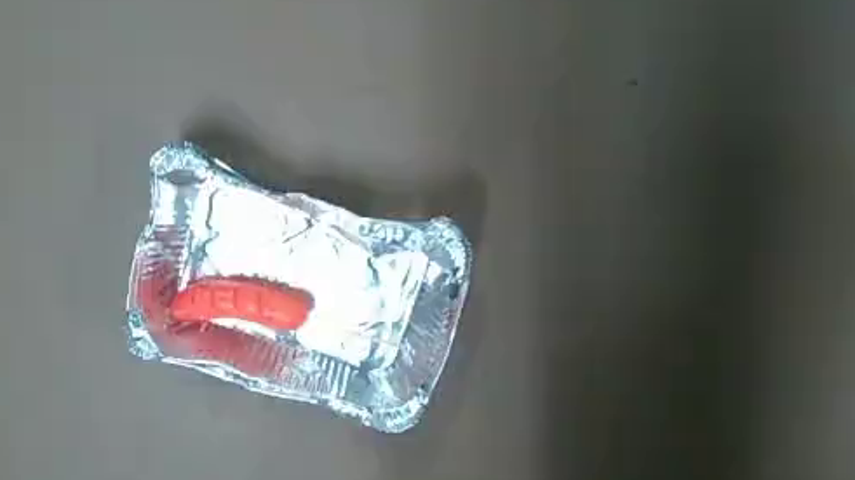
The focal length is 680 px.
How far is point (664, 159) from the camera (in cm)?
47.1
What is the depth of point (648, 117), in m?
0.464
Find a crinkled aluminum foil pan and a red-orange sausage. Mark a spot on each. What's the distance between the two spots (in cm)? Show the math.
Crinkled aluminum foil pan: at (364, 266), depth ≈ 47.1 cm
Red-orange sausage: at (232, 305), depth ≈ 49.5 cm
Difference across the image ≈ 9.9 cm
Depth difference = 49.5 − 47.1 = 2.4 cm
Straight-line distance = √(difference across the image² + depth difference²) = √(9.9² + 2.4²) = 10.2 cm
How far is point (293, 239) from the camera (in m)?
0.482
